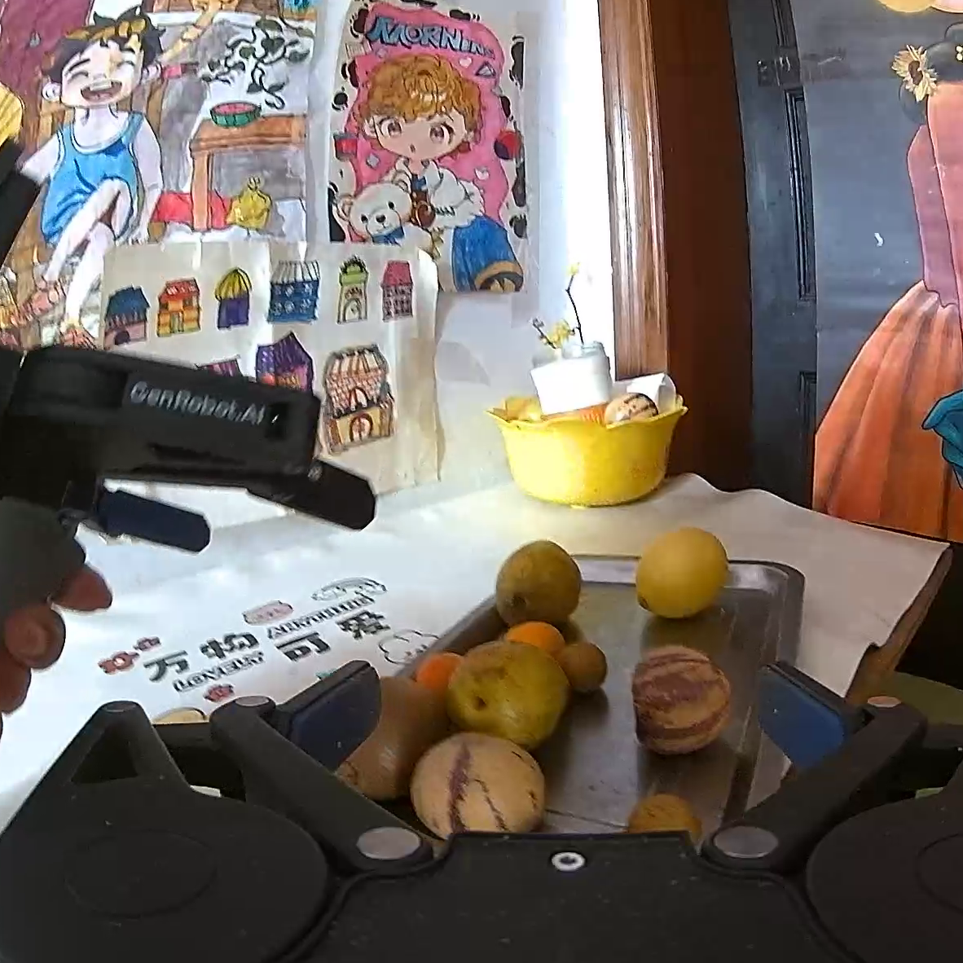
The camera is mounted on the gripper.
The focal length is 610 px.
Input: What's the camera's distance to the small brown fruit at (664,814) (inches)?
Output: 7.5 inches
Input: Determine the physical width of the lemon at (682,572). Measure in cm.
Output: 5.8 centimetres
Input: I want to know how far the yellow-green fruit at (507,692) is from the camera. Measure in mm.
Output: 245 millimetres
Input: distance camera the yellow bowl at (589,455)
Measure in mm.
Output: 575 millimetres
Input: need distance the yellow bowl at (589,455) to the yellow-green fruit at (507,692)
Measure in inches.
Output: 14.1 inches
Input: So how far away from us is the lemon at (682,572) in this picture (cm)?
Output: 36.1 centimetres
